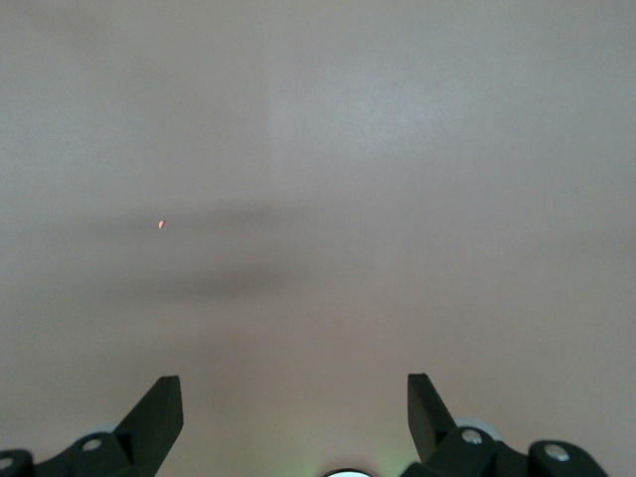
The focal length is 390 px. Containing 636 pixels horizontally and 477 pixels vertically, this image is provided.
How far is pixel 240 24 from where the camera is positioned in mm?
542

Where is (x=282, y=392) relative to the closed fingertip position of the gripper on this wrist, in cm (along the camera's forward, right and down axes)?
(50.8, -5.5, 20.7)

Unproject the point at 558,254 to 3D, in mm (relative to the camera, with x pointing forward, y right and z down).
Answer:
(620, 387, 24)

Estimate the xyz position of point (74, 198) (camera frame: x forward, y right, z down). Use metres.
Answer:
(0.594, -0.384, -0.065)

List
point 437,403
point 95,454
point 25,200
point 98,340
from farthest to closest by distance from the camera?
point 98,340
point 25,200
point 437,403
point 95,454

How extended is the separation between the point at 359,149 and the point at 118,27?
1.264 ft

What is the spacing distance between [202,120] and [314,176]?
0.186 metres

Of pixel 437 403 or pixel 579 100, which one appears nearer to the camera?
pixel 437 403

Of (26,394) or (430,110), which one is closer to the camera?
(430,110)

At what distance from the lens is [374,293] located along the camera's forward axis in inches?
24.92

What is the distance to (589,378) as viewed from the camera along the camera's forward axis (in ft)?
2.197

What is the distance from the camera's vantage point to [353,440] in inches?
27.33

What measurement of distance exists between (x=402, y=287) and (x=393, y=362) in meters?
0.136

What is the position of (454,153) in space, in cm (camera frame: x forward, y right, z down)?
(58.4, 20.4, -13.2)

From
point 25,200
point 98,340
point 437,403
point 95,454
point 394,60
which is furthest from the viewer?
point 98,340

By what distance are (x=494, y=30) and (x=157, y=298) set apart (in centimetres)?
65.8

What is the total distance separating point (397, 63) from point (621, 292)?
20.72 inches

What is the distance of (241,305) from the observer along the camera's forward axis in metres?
0.636

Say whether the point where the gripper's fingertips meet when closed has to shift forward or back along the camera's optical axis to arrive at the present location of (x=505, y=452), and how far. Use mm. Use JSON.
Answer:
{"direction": "back", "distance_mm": 60}

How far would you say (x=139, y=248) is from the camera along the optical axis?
613mm

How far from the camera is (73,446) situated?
0.338 feet

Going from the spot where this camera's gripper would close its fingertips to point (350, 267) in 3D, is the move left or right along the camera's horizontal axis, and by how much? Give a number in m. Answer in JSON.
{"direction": "right", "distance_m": 0.059}

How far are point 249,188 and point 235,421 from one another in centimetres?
41.7

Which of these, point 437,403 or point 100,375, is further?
point 100,375

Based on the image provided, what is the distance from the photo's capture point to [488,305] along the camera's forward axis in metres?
0.639

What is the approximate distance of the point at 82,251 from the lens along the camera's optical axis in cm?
61.3

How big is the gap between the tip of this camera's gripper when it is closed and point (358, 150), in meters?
0.466
